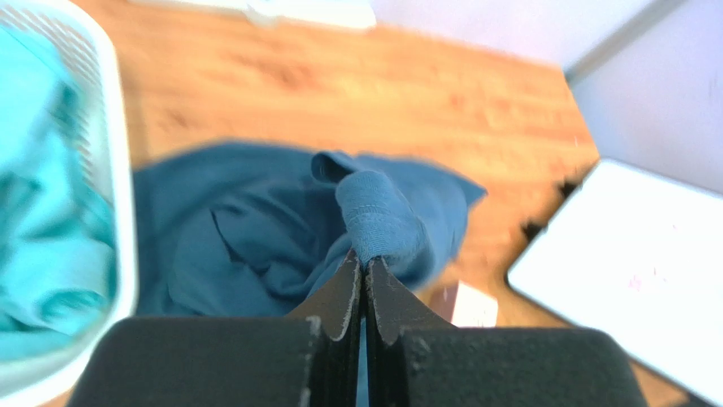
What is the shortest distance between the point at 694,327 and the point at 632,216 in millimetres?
205

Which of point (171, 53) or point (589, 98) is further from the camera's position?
point (589, 98)

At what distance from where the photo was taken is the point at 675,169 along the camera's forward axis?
0.701 metres

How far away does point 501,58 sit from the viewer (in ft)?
2.539

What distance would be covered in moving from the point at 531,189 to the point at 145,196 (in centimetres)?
58.6

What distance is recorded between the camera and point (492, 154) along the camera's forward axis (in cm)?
63.9

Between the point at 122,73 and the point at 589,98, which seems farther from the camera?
the point at 589,98

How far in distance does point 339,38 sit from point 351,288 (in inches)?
22.84

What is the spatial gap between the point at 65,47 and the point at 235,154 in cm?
18.8

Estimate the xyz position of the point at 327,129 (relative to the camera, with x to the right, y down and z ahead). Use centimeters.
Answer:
(-5.5, -10.9, 51.4)

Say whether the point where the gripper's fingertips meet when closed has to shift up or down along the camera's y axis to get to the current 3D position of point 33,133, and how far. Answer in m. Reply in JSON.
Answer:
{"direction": "up", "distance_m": 0.076}

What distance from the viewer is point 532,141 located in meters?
0.705

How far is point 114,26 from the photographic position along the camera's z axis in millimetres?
443

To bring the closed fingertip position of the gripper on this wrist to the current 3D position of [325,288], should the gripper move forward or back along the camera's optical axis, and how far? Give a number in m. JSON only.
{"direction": "back", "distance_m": 0.051}

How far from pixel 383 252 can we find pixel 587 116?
3.004 feet

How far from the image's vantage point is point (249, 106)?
0.477m

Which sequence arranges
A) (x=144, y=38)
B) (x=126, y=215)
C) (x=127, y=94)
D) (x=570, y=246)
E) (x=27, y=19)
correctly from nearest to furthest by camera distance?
(x=126, y=215), (x=27, y=19), (x=127, y=94), (x=144, y=38), (x=570, y=246)

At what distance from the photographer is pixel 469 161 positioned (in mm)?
607

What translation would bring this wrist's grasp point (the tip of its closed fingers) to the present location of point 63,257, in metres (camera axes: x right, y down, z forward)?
(-0.212, 0.016, 0.106)

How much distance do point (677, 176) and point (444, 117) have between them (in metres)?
0.479

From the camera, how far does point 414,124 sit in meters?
0.589

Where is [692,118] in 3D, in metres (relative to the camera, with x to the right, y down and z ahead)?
(0.609, -0.166, 0.678)

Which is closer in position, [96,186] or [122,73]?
[96,186]

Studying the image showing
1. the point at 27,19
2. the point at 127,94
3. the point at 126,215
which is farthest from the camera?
the point at 127,94

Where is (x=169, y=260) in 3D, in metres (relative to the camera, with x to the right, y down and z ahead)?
(-0.191, 0.052, 0.354)

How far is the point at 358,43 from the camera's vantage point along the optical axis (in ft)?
1.997

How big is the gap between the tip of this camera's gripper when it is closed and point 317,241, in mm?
254
